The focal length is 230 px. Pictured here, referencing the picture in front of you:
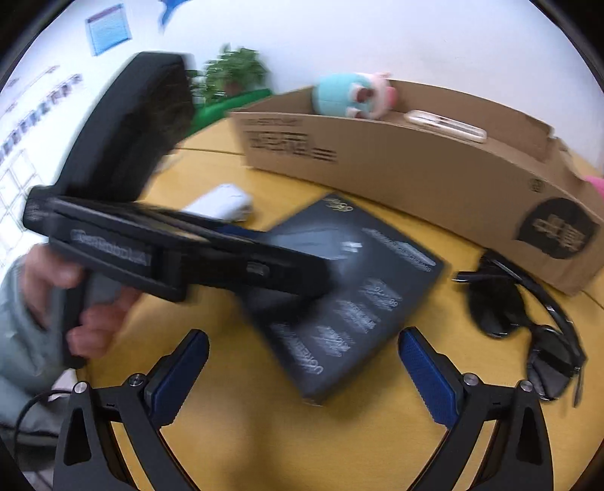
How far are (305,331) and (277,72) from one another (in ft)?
4.660

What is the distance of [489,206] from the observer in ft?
0.413

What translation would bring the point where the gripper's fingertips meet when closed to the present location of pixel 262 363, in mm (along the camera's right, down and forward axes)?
(-27, 30, 12)

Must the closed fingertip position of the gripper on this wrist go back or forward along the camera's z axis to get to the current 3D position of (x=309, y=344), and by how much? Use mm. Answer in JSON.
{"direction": "back", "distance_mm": 28}

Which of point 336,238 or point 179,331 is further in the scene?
point 179,331

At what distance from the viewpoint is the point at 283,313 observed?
0.375 feet

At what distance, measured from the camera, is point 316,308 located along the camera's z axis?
0.112 m

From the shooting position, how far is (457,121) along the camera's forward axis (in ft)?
1.048

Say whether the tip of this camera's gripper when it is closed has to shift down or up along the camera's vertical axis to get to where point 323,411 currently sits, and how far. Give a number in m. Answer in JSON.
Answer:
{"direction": "down", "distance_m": 0.051}

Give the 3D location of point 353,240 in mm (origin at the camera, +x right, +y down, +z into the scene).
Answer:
(30, -13, 134)

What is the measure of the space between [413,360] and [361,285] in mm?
46

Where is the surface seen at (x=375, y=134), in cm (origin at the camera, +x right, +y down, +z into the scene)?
(5.7, -9.9, 15.4)

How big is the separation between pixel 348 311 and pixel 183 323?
0.142 m

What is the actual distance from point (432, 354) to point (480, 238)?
0.131 metres

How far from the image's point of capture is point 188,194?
0.320 meters

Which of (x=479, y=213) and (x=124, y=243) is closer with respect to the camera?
(x=124, y=243)

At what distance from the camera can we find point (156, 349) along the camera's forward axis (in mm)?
160

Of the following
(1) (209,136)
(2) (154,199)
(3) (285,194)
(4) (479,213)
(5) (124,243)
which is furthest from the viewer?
(1) (209,136)

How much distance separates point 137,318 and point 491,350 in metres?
0.304

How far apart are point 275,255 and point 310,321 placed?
37mm

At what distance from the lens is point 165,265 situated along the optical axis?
6.6cm

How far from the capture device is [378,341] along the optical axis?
0.096 metres

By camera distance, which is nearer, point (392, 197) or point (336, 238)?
point (336, 238)

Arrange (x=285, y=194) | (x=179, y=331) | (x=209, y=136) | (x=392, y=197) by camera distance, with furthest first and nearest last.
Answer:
1. (x=209, y=136)
2. (x=285, y=194)
3. (x=392, y=197)
4. (x=179, y=331)

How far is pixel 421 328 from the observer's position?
0.134 m

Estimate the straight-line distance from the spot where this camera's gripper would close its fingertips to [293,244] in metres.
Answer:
0.049

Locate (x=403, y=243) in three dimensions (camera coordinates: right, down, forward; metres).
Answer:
(0.059, -0.011, 0.127)
